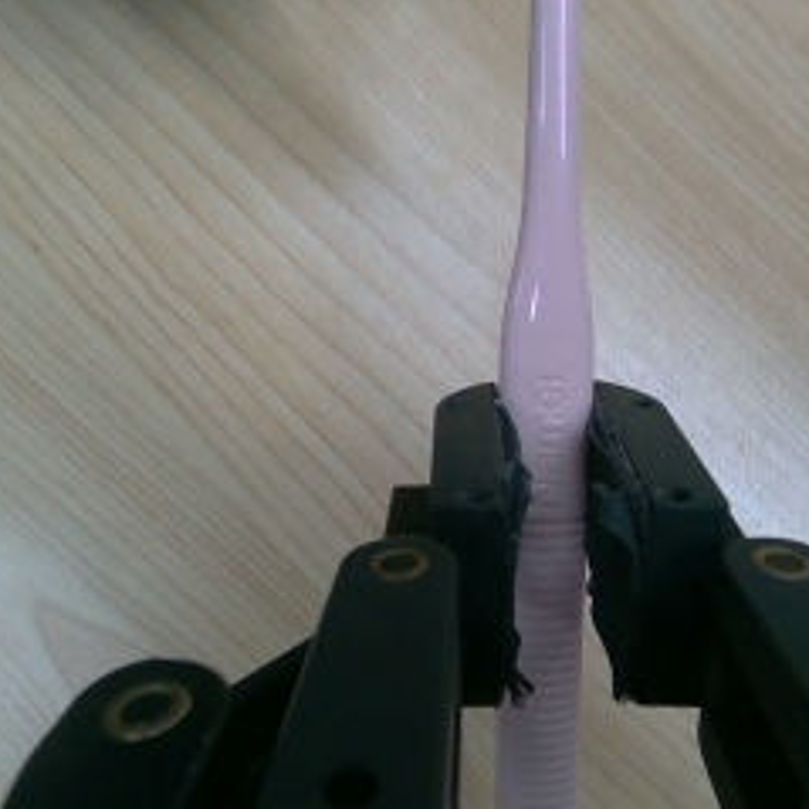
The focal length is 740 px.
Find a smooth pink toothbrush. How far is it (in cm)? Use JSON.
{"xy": [546, 336], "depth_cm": 9.4}
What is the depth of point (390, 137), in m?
0.192
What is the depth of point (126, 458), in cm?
18.0
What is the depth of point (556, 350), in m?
0.094
